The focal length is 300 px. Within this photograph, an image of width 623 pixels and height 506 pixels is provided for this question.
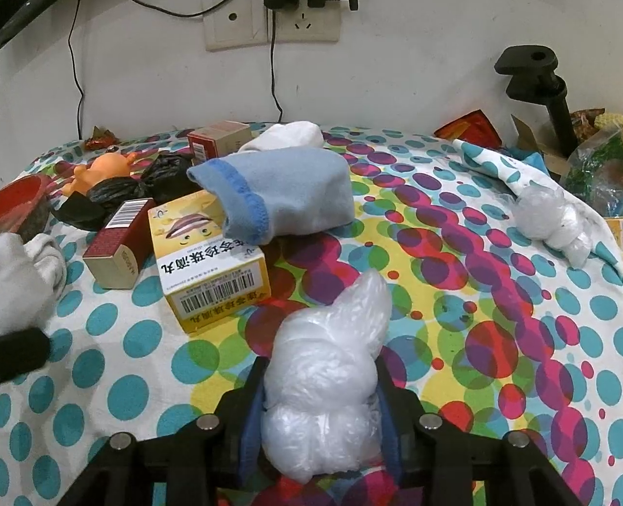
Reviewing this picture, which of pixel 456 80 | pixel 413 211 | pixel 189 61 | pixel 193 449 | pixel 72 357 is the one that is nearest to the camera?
pixel 193 449

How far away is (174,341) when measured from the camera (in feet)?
0.446

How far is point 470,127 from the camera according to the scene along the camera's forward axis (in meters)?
0.323

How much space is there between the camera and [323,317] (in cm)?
9.9

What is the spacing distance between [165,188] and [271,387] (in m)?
0.194

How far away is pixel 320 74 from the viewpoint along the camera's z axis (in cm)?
32.7

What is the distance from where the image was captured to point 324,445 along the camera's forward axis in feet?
0.250

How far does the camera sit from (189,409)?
0.109 m

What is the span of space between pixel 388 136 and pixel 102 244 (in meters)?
0.321

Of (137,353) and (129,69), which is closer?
(137,353)

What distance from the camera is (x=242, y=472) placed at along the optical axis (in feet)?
0.183

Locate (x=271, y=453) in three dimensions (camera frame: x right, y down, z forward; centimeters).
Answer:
(-1.3, 6.3, 7.8)

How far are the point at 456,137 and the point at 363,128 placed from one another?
0.125 meters

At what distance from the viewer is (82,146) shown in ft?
1.287

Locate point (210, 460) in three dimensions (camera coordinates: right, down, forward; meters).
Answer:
(-0.025, 0.050, 0.057)

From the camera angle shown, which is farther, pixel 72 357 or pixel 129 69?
pixel 129 69

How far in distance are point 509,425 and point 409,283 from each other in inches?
3.73

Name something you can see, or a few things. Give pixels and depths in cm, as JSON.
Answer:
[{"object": "yellow box", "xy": [211, 266], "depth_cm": 13.3}, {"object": "plastic bag", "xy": [327, 387], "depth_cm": 8.2}]
